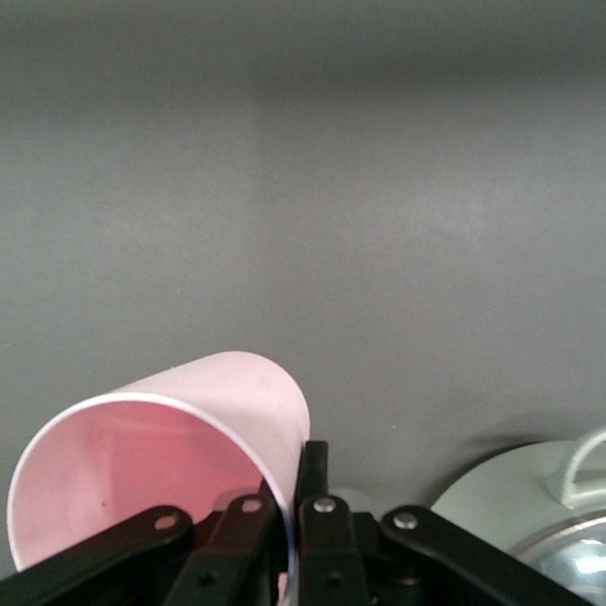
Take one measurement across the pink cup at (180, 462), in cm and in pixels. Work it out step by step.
True size: about 7.3 cm
Endpoints: (22, 457), (297, 466)
Apparent size = sqrt((297 - 22)^2 + (466 - 457)^2) = 275 px
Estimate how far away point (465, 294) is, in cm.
37.3
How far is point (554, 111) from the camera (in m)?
0.368
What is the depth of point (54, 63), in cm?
40.3
